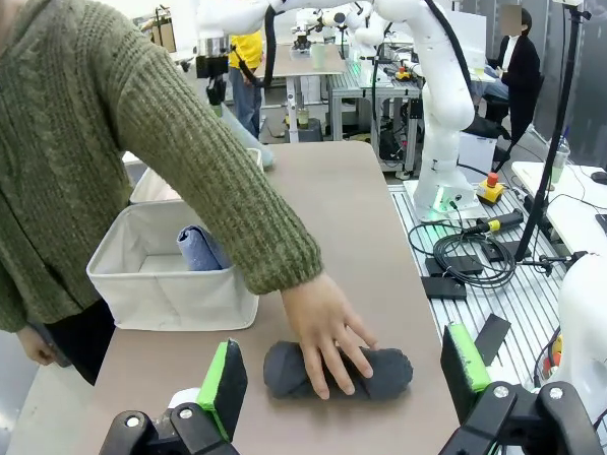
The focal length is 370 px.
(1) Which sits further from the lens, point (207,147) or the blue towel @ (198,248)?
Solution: blue towel @ (198,248)
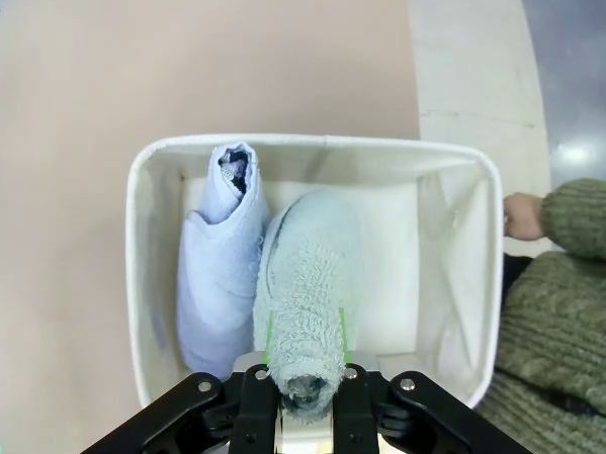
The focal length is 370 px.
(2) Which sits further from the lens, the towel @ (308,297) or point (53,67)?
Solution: point (53,67)
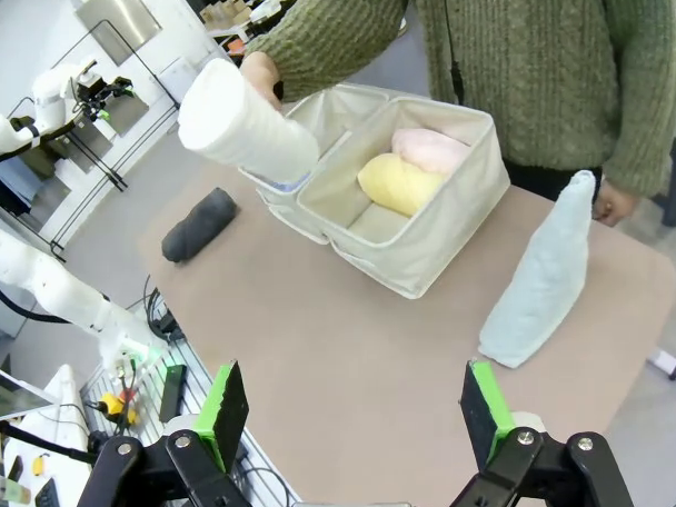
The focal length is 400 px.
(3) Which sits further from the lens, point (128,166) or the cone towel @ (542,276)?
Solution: point (128,166)
